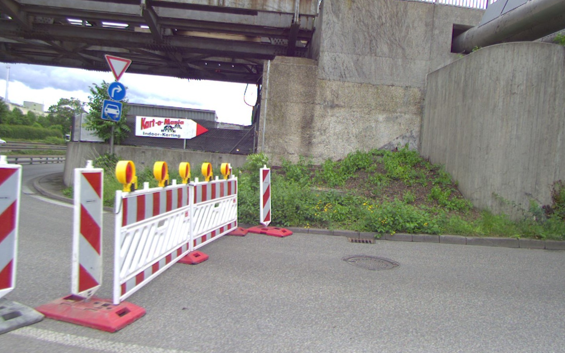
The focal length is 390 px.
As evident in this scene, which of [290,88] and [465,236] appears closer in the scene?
[465,236]

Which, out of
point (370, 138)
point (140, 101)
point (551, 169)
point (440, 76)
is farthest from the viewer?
point (140, 101)

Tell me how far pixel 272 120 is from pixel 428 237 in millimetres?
6610

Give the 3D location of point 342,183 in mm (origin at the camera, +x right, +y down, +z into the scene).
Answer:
(1610, 167, 10493)

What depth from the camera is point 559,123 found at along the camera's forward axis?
9365mm

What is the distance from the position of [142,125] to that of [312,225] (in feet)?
24.3

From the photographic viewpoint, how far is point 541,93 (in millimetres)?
9219

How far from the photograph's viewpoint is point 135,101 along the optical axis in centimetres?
2460

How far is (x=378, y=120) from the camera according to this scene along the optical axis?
13.0 meters

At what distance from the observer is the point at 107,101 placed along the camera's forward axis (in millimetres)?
12055

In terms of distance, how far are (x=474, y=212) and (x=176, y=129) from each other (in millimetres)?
8951

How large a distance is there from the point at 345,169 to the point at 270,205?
12.3 ft

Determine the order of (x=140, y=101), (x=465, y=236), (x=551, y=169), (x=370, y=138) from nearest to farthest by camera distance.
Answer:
(x=465, y=236), (x=551, y=169), (x=370, y=138), (x=140, y=101)

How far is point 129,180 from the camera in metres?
12.3

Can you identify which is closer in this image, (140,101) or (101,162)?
(101,162)

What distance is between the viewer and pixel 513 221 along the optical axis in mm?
8582

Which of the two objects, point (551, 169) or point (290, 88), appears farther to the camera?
point (290, 88)

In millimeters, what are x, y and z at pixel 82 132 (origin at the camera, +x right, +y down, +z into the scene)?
(-7168, -1531, 13626)

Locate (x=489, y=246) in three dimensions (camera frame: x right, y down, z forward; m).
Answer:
(3.78, 1.23, 7.29)

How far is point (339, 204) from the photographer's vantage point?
871 centimetres

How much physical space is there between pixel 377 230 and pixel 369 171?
3477 mm

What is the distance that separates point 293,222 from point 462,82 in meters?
6.08

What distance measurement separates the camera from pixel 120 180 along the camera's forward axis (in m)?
10.9
